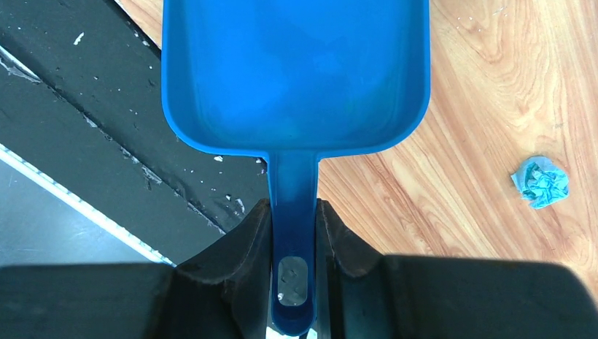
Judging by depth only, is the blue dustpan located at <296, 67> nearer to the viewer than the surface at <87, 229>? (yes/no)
Yes

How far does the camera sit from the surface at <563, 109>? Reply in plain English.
In camera coordinates, the surface at <563, 109> has a depth of 23.2 centimeters.

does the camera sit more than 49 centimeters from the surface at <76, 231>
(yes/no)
No

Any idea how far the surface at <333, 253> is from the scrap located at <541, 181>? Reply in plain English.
The Euclidean distance from the surface at <333, 253> to the scrap located at <541, 181> measures 22.8 centimeters.

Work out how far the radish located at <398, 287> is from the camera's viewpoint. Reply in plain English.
The camera can't see the radish from here.

